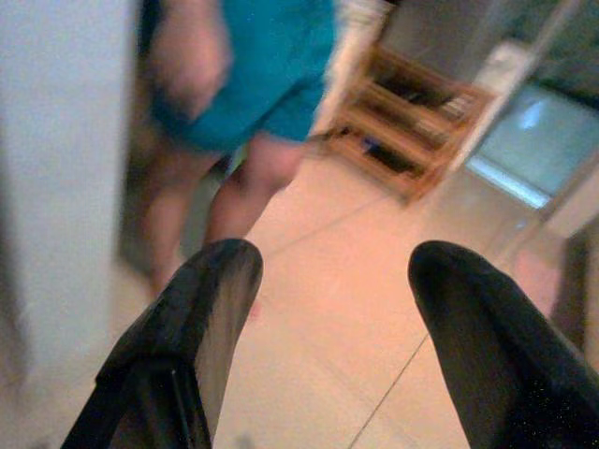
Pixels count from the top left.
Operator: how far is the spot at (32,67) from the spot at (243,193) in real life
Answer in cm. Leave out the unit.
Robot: 48.2
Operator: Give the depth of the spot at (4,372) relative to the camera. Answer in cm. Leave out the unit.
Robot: 67.5
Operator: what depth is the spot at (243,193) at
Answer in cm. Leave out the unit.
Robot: 82.9
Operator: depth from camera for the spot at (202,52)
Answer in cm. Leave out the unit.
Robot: 43.2
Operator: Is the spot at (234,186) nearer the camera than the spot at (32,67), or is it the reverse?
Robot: spot at (32,67)
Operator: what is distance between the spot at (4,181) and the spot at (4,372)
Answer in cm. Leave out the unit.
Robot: 44.8
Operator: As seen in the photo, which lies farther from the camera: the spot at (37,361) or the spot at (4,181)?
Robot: spot at (37,361)
